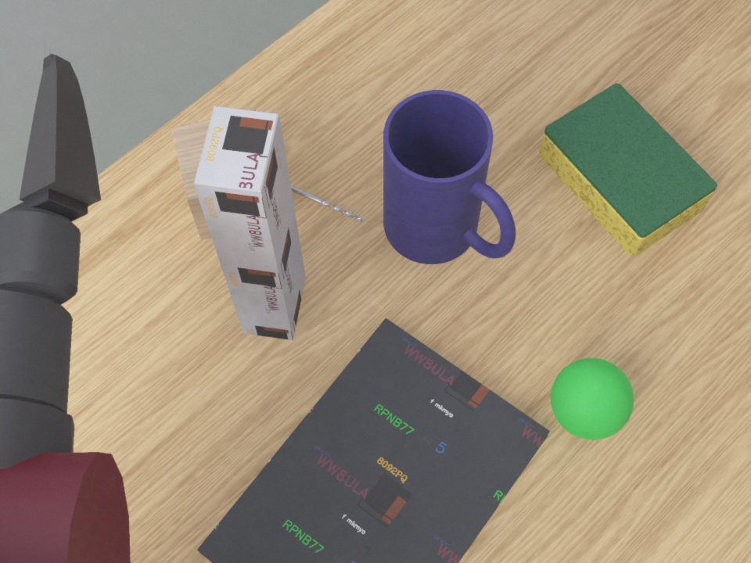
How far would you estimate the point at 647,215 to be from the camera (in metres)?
0.701

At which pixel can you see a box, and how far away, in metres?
(253,219), 0.545 metres

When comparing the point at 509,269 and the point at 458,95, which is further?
the point at 509,269

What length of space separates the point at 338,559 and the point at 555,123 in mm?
340

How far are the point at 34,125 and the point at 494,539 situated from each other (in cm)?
37.2

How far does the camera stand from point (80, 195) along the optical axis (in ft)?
1.569

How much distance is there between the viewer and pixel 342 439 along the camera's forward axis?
26.00 inches

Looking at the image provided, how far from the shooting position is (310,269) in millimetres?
725

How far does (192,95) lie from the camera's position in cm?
141.0

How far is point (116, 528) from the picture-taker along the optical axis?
0.471 metres

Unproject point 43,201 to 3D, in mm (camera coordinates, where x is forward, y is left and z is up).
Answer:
(469, 153, 37)

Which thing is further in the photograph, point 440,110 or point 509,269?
point 509,269

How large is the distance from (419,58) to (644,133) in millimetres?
188

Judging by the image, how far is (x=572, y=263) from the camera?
72.6 cm

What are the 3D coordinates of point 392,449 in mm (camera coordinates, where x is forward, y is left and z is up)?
(658, -11, -109)

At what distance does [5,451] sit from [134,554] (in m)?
0.233

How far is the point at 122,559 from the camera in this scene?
48.2cm

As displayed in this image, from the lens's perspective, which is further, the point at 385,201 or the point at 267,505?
the point at 385,201
